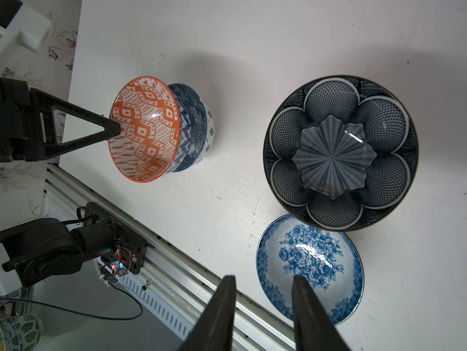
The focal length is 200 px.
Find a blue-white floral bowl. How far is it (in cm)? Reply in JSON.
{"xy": [311, 252], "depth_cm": 25.8}
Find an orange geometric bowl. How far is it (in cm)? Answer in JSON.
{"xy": [144, 110], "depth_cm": 26.5}
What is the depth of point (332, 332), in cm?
6.3
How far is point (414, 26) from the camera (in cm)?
21.4
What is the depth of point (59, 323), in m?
0.510
